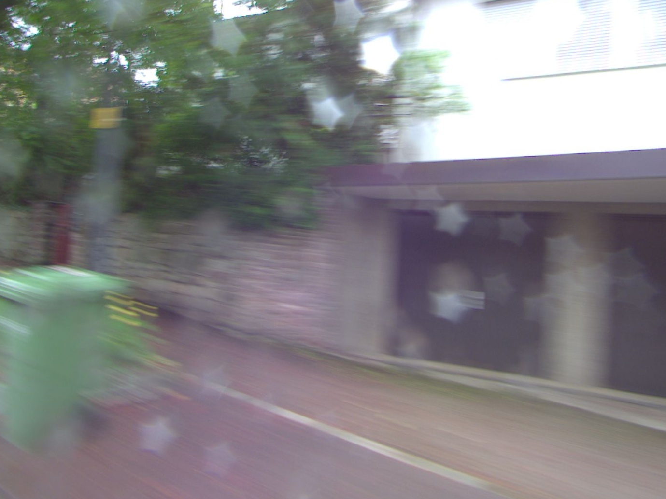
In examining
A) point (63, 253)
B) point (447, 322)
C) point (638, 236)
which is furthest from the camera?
point (63, 253)

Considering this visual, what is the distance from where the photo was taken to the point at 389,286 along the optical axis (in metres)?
7.92

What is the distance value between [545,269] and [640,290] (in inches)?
46.6

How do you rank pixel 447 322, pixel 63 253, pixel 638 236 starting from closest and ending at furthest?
pixel 638 236
pixel 447 322
pixel 63 253

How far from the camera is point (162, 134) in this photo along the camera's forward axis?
9605 mm

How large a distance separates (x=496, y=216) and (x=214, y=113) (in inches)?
171

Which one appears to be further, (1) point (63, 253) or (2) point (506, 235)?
(1) point (63, 253)

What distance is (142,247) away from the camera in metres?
8.54

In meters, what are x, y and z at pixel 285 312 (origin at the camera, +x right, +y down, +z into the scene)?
(-0.73, 0.92, 7.19)

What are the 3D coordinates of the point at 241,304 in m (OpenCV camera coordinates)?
(-1.34, 0.76, 6.90)

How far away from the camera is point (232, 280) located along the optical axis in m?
7.07

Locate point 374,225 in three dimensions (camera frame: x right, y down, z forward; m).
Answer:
(0.68, -0.39, 8.01)

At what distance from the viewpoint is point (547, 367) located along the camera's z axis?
22.5 feet

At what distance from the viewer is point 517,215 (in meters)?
7.16

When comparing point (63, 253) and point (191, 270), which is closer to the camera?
point (191, 270)

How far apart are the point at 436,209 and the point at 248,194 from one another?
2.96 m

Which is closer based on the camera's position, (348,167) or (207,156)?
(207,156)

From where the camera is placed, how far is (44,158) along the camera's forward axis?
11.6m

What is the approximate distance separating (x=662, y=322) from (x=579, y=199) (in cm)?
186

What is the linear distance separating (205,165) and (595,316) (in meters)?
6.21

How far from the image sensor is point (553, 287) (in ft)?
22.7

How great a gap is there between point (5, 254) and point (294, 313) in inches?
362

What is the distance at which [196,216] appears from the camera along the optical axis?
24.9 ft
